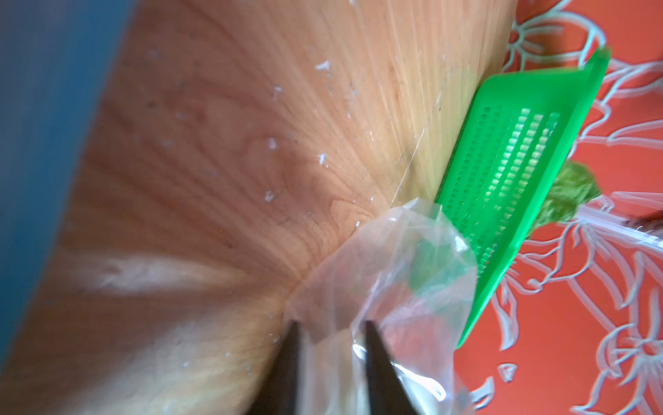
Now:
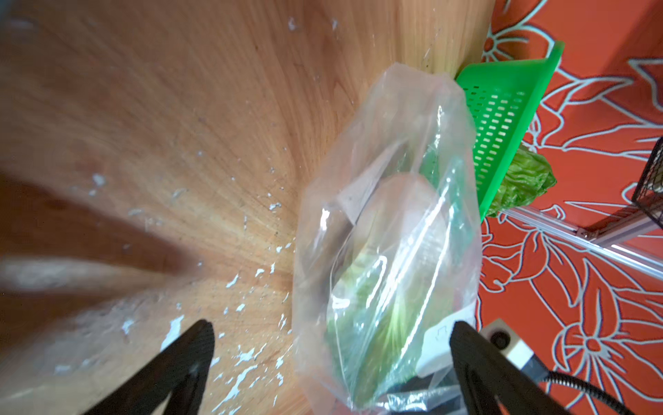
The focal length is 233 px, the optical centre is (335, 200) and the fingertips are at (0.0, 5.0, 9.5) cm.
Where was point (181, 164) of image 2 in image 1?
[166, 386]
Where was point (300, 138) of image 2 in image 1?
[298, 271]
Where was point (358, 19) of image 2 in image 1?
[349, 133]
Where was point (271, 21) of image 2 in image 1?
[242, 212]
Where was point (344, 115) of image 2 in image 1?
[346, 218]
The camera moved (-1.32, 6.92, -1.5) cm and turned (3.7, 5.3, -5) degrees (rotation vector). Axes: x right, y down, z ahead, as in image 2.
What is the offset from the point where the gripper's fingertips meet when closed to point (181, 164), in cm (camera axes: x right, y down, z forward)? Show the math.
Match in image 1: (166, 386)
Lens distortion: small
Corrected for the turn = (166, 386) rotated by (-3.7, -5.3, 5) degrees = (100, 410)
Shift in y = 410 - 164 = 246 px
Pixels from centre = 410 - 200 = 210 px
Depth = (focal length * move down - pixels from centre * move ahead) / shift = (233 * 6.92 - 210 * (-1.5)) / 246 = (1612.36 - (-315)) / 246 = 1927.36 / 246 = 7.8 cm
Right of the camera = (x - centre x) * depth / focal length = (181 - 335) * 7.8 / 233 = -5.2 cm
Down from the camera = (y - centre y) * depth / focal length = (164 - 200) * 7.8 / 233 = -1.2 cm
From the fingertips = (right, down, depth) - fingertips = (-5.2, -1.2, 7.8) - (0.0, 5.0, 9.5) = (-5.2, -6.2, -1.7) cm
Is that point where the fingertips would close? no
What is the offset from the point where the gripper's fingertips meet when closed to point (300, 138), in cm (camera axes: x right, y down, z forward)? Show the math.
Match in image 1: (298, 271)
Lens distortion: small
Corrected for the turn = (298, 271) rotated by (-3.7, -5.3, 5) degrees = (267, 285)
Shift in y = 285 - 138 = 147 px
Pixels from centre = 285 - 200 = 85 px
Depth = (focal length * move down - pixels from centre * move ahead) / shift = (233 * 6.92 - 85 * (-1.5)) / 147 = (1612.36 - (-127.5)) / 147 = 1739.86 / 147 = 11.8 cm
Right of the camera = (x - centre x) * depth / focal length = (300 - 335) * 11.8 / 233 = -1.8 cm
Down from the camera = (y - centre y) * depth / focal length = (138 - 200) * 11.8 / 233 = -3.1 cm
From the fingertips = (right, down, depth) - fingertips = (-1.8, -3.1, 11.8) - (0.0, 5.0, 9.5) = (-1.8, -8.1, 2.3) cm
Is that point where the fingertips would close? no
